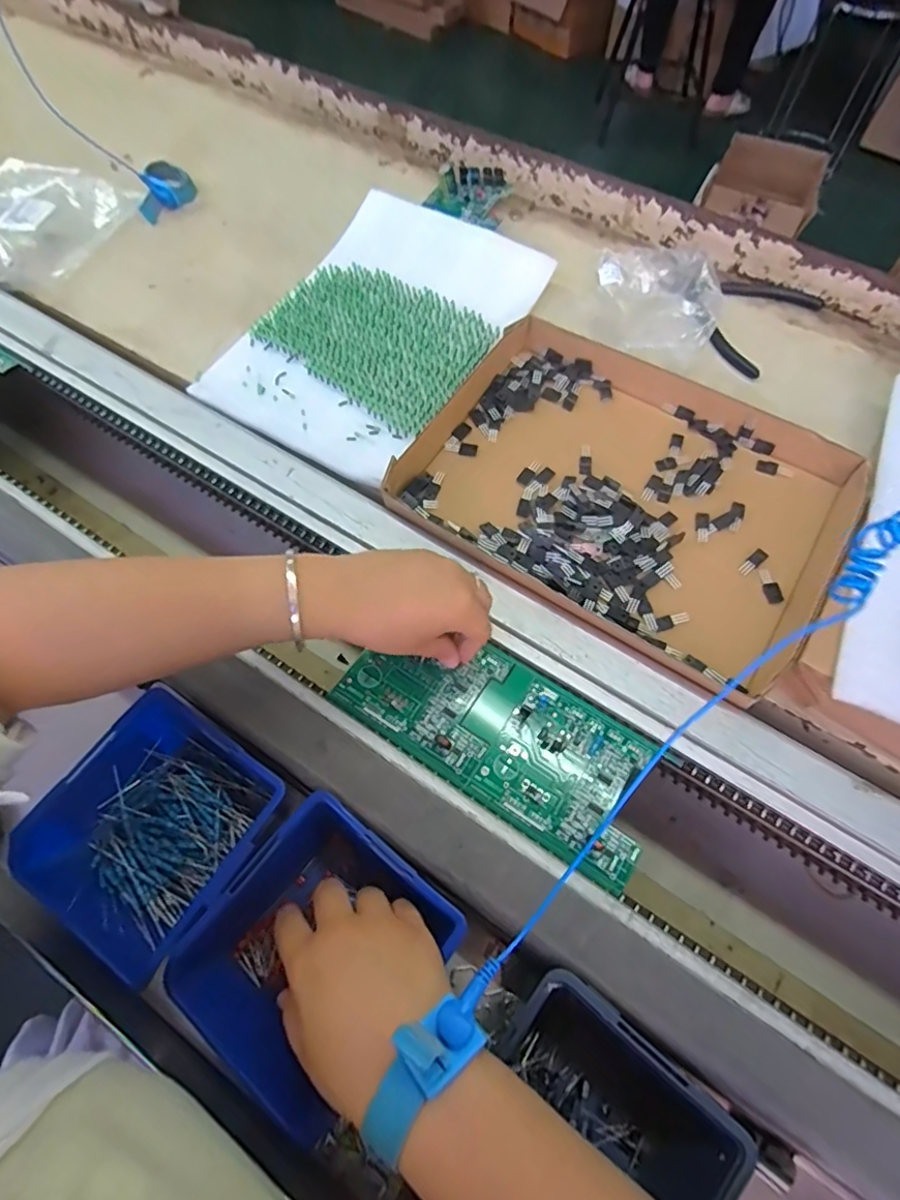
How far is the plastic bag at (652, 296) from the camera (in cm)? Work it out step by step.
Edge pixels: (599, 293), (722, 293)
Real span ≈ 11.1 cm
Span in the image = 722 - 599 = 123 px
Focal length ≈ 590 px
Depth = focal length × real span / span in the image = 590 × 11.1 / 123 = 53.2 cm
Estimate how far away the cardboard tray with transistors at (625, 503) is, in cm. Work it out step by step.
Edge pixels: (450, 396), (823, 604)
Real span ≈ 34.2 cm
Span in the image = √((823 - 450)² + (604 - 396)²) = 427 px
Depth = focal length × real span / span in the image = 590 × 34.2 / 427 = 47.3 cm
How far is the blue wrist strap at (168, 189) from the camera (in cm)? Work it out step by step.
Edge pixels: (139, 209), (191, 179)
Real span ≈ 6.7 cm
Span in the image = √((191 - 139)² + (209 - 179)²) = 60 px
Depth = focal length × real span / span in the image = 590 × 6.7 / 60 = 65.9 cm
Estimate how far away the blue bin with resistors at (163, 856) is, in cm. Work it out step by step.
Edge pixels: (224, 734), (64, 925)
Real span ≈ 15.5 cm
Span in the image = √((224 - 64)² + (925 - 734)²) = 249 px
Depth = focal length × real span / span in the image = 590 × 15.5 / 249 = 36.7 cm
